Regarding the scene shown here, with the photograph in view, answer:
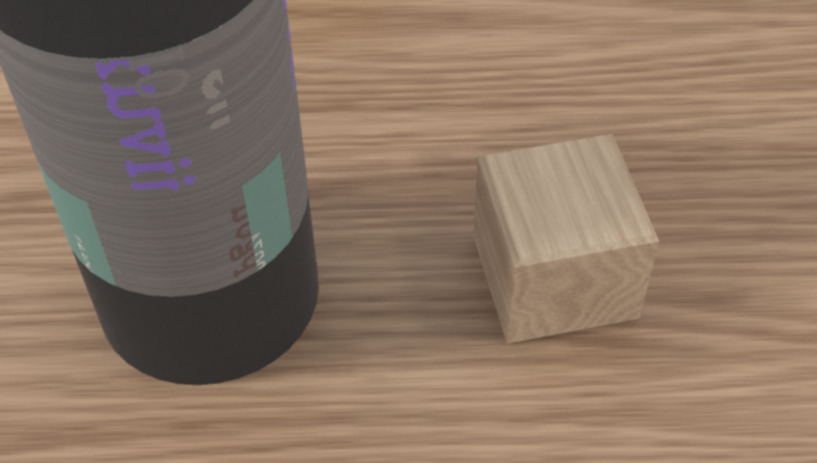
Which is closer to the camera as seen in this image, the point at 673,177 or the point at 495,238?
the point at 495,238

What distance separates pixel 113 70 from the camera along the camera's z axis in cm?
21.9

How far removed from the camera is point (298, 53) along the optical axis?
0.382 m

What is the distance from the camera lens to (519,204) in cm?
29.6

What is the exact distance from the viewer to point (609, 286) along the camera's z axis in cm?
30.1

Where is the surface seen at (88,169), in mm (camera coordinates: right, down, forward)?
(-65, -13, 243)

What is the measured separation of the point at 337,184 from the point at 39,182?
0.287ft

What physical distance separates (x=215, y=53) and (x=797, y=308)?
17.8 centimetres

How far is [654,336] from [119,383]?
14.0cm

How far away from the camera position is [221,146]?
9.56 inches

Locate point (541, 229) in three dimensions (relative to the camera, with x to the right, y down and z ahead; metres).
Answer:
(0.033, -0.001, 0.291)

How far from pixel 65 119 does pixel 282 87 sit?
46 mm

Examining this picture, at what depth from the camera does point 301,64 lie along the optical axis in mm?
379

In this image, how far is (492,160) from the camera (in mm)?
305

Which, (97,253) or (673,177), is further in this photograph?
(673,177)

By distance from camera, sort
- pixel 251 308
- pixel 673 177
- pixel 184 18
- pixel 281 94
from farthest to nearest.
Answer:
pixel 673 177, pixel 251 308, pixel 281 94, pixel 184 18

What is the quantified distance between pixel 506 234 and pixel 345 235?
0.202ft

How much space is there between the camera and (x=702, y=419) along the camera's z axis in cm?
29.9

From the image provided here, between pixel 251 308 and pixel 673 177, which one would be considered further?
pixel 673 177

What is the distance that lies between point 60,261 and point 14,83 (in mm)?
106

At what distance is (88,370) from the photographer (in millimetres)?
310

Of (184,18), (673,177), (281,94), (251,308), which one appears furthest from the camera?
(673,177)

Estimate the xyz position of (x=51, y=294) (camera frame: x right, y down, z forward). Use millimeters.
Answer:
(-97, 17, 325)
